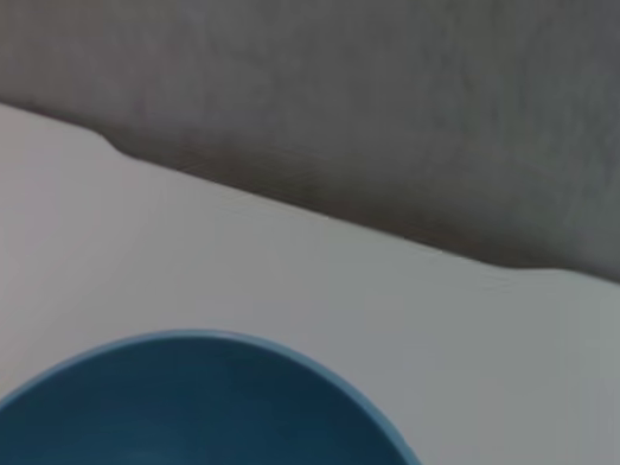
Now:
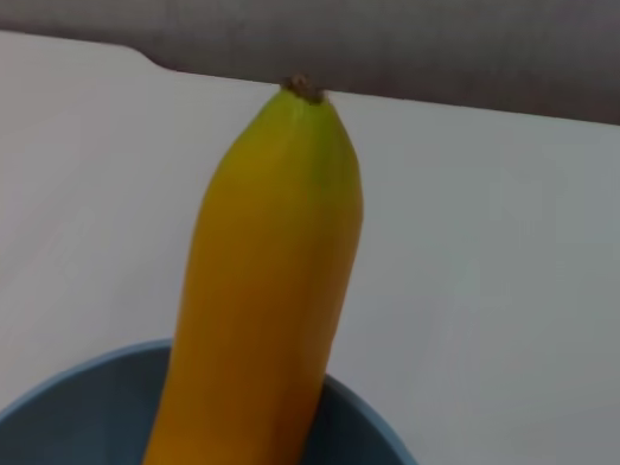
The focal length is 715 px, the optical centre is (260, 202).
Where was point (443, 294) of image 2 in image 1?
[332, 358]
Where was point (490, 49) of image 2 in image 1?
[394, 181]
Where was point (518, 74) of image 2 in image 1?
[414, 205]
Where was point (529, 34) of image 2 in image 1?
[425, 174]
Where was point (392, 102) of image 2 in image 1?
[312, 211]
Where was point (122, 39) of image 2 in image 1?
[90, 124]
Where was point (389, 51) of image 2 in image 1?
[315, 170]
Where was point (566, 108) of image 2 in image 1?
[449, 239]
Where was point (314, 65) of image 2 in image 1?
[252, 172]
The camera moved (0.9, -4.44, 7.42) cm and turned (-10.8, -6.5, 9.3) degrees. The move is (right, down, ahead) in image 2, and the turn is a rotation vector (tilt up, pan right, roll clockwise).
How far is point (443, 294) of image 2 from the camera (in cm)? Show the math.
In image 1: (332, 358)
Lens distortion: small
Without the rotation = (332, 358) rotated by (10.8, 6.5, -9.3) degrees = (426, 203)
Disparity in y = 203 − 294 = -91 px
Pixels from centre = 203 − 202 = 1 px
Depth = (focal length × move down − pixels from centre × move ahead) ÷ disparity = (715 × (-4.44) − 1 × 7.42) ÷ (-91) = (-3174.6 − 7.42) ÷ (-91) = -3182.02 ÷ (-91) = 35.0 cm
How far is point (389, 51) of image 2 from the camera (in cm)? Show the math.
In image 1: (315, 170)
Lens distortion: small
Without the rotation = (315, 170) rotated by (10.8, 6.5, -9.3) degrees = (383, 15)
Disparity in y = 15 − 51 = -36 px
Pixels from centre = 15 − 202 = -187 px
Depth = (focal length × move down − pixels from centre × move ahead) ÷ disparity = (715 × (-4.44) − (-187) × 7.42) ÷ (-36) = (-3174.6 − (-1387.54)) ÷ (-36) = -1787.06 ÷ (-36) = 49.6 cm
